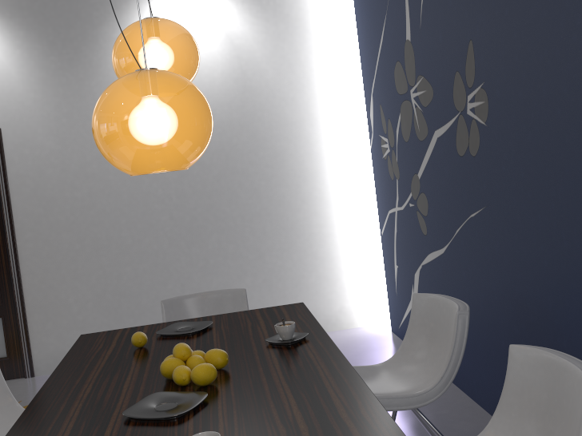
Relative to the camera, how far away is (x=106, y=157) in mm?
2063

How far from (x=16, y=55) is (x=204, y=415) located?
4.51 m

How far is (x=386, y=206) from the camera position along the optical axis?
557cm

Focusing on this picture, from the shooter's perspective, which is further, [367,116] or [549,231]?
[367,116]

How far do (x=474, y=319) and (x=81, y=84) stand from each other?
370 centimetres

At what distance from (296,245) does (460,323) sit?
3.20m

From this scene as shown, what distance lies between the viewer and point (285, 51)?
19.7ft

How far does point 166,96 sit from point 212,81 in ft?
13.3

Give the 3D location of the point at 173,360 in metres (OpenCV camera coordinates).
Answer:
(-0.42, 0.51, 2.56)

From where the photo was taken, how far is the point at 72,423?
2.24 m

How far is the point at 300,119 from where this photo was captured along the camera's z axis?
6.06 m

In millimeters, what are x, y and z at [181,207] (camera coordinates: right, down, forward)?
(-925, -92, 5979)

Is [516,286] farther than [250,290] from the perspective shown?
No

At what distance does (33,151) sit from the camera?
5.80 meters

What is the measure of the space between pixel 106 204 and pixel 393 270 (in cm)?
242

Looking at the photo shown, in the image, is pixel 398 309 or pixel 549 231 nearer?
pixel 549 231

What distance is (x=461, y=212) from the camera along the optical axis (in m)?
3.94

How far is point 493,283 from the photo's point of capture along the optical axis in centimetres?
362

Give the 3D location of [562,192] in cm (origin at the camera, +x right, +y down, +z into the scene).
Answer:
(107, -10, 279)

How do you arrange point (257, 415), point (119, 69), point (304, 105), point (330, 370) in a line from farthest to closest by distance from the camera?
point (304, 105)
point (119, 69)
point (330, 370)
point (257, 415)

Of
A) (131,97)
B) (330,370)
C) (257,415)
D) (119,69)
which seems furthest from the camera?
(119,69)

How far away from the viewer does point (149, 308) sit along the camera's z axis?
19.7ft

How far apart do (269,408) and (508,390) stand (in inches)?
33.3
